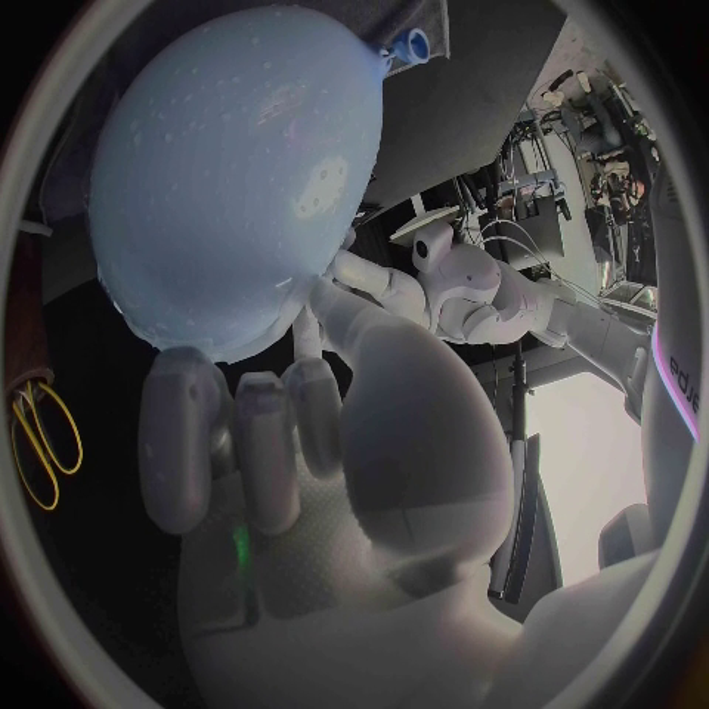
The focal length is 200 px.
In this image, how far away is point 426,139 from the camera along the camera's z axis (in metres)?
0.259

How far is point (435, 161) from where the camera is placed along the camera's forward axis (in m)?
0.342

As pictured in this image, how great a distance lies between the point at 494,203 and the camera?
0.502m

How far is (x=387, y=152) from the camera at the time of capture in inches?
10.87

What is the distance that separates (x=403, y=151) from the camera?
0.932 ft

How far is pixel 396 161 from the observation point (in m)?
0.312

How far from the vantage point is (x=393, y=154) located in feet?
0.938

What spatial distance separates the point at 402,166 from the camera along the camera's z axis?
1.094 feet
